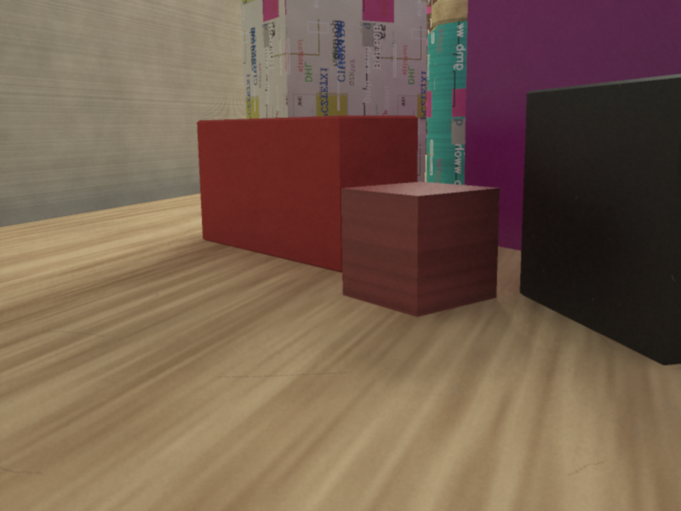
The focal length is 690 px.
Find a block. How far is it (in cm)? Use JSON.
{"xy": [296, 179], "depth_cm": 28.6}
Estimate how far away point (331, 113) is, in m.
0.39
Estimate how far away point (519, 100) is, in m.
0.31
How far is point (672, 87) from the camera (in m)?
0.15
